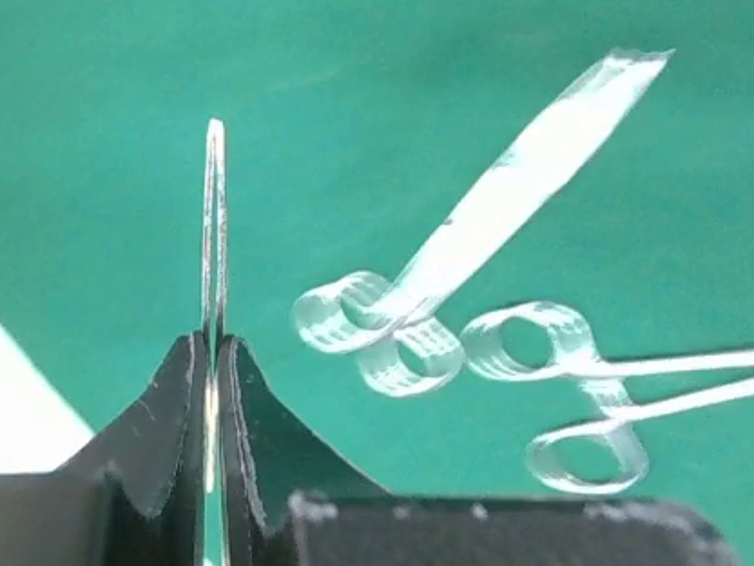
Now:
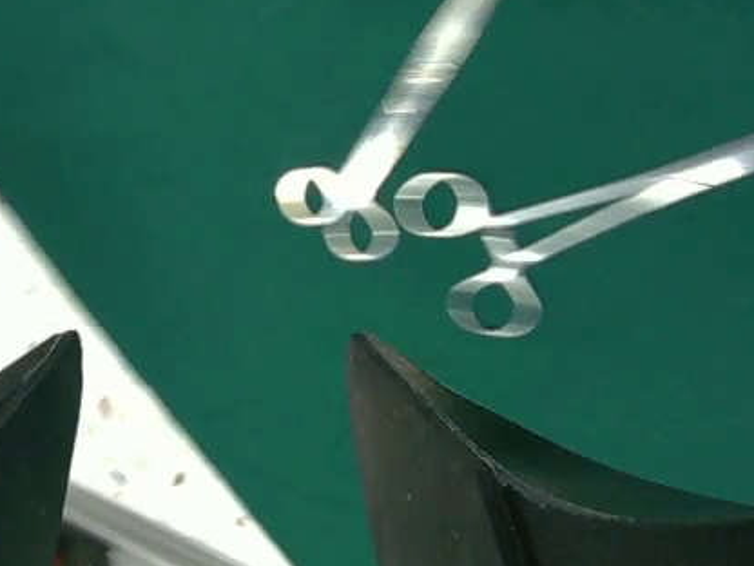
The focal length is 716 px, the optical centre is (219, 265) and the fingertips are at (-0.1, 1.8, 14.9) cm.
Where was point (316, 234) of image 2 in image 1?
[345, 360]
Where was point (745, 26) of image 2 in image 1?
out of view
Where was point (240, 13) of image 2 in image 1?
[252, 76]
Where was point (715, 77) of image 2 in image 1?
out of view
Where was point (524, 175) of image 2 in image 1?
[651, 319]
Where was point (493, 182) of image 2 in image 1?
[605, 318]
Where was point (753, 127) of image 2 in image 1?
out of view
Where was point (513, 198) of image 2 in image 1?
[631, 343]
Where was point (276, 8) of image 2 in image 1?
[307, 73]
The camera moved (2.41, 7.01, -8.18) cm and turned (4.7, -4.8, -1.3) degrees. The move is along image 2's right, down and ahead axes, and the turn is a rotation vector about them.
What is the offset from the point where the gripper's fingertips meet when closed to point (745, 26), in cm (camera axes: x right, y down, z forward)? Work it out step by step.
Match in image 1: out of view, so can't triangulate
Estimated depth ≈ 21.7 cm
Right of the camera ≈ 16.2 cm
Down from the camera ≈ -7.4 cm
Offset = (right, down, depth) − fingertips = (16.2, -7.4, 21.7) − (-0.1, 1.8, 14.9) = (16.3, -9.2, 6.8) cm
Would closing now pinch that exact spot? no
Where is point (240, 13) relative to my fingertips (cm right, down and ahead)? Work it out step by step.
Match in image 1: (252, 76)
Lens distortion: small
With the camera's turn undone = (252, 76) rotated by (-4.7, 4.8, 1.3) degrees = (315, 138)
Disparity in y = 138 − 13 = 125 px
Pixels from centre = 138 − 265 = -127 px
Depth = (focal length × move down − pixels from centre × move ahead) ÷ disparity = (716 × 7.01 − (-127) × (-8.18)) ÷ 125 = (5019.16 − 1038.86) ÷ 125 = 3980.3 ÷ 125 = 31.8 cm
Right of the camera = (x − centre x) × depth ÷ focal length = (240 − 219) × 31.8 ÷ 716 = 0.9 cm
Down from the camera = (y − centre y) × depth ÷ focal length = (13 − 265) × 31.8 ÷ 716 = -11.2 cm
Offset = (right, down, depth) − fingertips = (0.9, -11.2, 31.8) − (-0.1, 1.8, 14.9) = (1.0, -13.0, 16.9) cm
Would closing now pinch that exact spot? no
